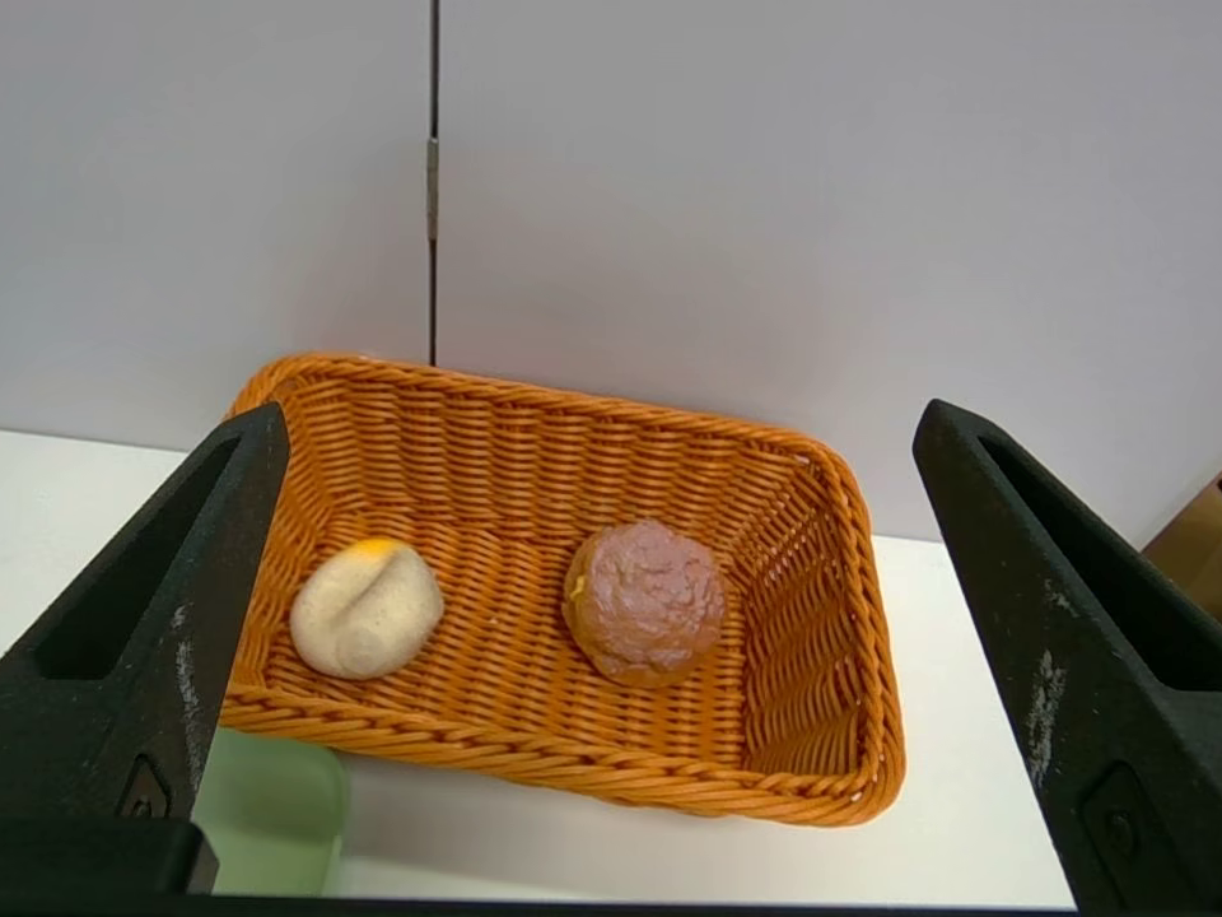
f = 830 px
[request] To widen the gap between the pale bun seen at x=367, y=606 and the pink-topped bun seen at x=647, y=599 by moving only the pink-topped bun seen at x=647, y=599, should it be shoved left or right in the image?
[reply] Right
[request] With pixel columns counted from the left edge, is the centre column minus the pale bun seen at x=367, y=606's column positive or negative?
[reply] Positive
